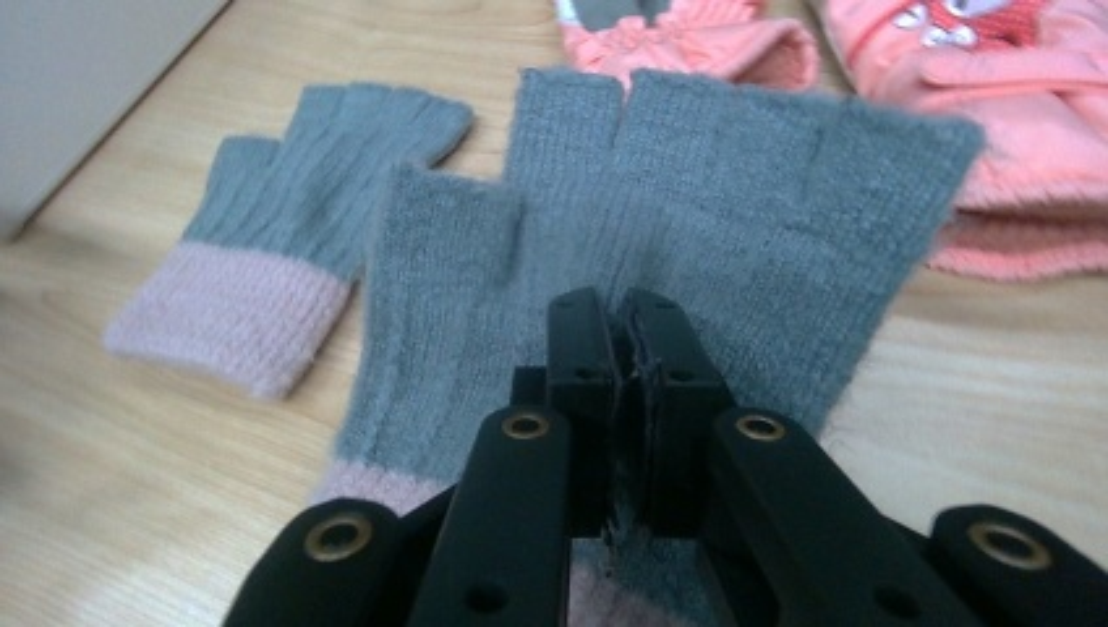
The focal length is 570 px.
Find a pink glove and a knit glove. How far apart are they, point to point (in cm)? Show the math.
Pink glove: at (709, 37), depth: about 21.1 cm
Knit glove: at (233, 312), depth: about 21.1 cm
Gap in the image plane: about 20.5 cm
Depth gap = 21.1 - 21.1 = 0.0 cm
Total distance = sqrt(gap in the image plane^2 + depth gap^2) = sqrt(20.5^2 + 0.0^2) = 20.5 cm
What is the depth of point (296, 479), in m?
0.198
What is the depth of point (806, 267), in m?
0.100
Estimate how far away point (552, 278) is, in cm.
11.0
